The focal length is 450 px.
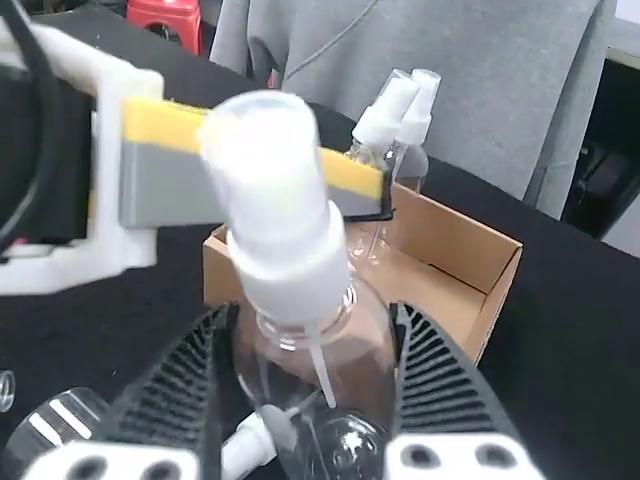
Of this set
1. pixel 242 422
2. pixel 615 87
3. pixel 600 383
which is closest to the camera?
pixel 242 422

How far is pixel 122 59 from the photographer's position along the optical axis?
0.522 meters

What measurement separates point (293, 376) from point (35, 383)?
7.31 inches

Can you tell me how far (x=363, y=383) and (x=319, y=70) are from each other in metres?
0.581

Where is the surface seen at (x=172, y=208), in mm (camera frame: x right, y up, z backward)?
(-30, 6, -96)

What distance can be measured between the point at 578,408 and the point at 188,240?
27.2cm

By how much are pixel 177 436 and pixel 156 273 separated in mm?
224

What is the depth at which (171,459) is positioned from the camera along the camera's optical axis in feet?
0.246

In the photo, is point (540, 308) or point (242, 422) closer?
point (242, 422)

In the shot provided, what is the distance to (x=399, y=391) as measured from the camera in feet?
0.303

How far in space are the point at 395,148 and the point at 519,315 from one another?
0.156 meters

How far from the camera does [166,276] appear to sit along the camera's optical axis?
11.54 inches

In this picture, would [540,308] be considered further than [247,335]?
Yes

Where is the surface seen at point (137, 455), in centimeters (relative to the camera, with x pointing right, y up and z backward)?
(-2.9, -3.7, -7.5)

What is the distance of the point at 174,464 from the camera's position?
74mm

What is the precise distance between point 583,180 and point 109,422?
185.9cm

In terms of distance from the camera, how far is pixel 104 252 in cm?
9.5

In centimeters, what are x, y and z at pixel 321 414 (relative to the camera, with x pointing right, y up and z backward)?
(0.2, -4.4, -11.0)

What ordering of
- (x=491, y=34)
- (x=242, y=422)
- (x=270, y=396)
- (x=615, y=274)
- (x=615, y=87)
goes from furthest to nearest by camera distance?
(x=615, y=87)
(x=491, y=34)
(x=615, y=274)
(x=242, y=422)
(x=270, y=396)

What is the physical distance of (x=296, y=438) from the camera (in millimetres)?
114

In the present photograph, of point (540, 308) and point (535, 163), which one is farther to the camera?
point (535, 163)

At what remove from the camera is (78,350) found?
24.5 cm

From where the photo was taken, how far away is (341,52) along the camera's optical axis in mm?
601
